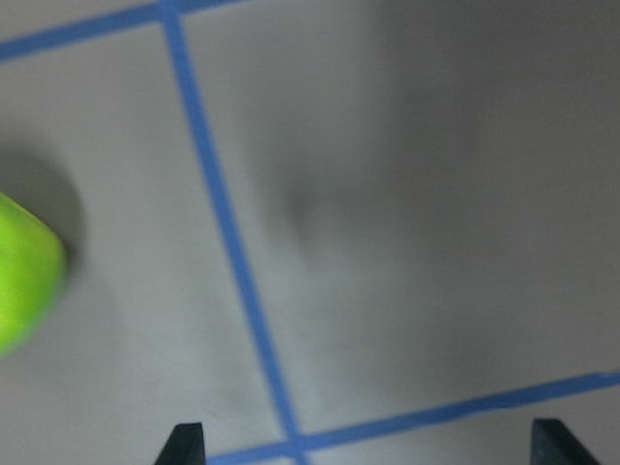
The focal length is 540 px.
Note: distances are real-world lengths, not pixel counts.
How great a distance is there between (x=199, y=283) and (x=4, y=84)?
14.5 cm

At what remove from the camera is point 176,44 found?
27.9 centimetres

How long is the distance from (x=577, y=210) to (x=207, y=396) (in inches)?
8.91

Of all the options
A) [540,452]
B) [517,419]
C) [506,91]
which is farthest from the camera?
[517,419]

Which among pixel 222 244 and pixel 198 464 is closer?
pixel 198 464

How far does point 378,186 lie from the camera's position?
0.283 metres

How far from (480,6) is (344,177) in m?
0.109

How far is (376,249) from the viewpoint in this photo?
0.288m

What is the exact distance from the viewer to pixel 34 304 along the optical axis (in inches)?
10.26

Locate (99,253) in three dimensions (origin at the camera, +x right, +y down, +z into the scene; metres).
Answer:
(-0.115, 0.011, 0.295)

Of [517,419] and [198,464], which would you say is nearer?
[198,464]

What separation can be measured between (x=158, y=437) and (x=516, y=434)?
203mm

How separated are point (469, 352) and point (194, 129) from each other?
0.191m

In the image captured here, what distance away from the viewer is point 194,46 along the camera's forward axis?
0.279 m

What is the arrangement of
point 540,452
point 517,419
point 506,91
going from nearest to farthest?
point 540,452 < point 506,91 < point 517,419

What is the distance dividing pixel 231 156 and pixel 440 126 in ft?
0.363

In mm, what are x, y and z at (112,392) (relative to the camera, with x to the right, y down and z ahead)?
(-112, 91, 305)

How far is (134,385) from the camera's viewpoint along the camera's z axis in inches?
11.95

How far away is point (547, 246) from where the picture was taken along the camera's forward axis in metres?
0.283

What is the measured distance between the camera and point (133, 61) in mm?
281

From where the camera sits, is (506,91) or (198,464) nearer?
(198,464)

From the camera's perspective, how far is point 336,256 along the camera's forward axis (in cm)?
28.9

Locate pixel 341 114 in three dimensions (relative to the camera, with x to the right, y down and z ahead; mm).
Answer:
(16, -61, 279)
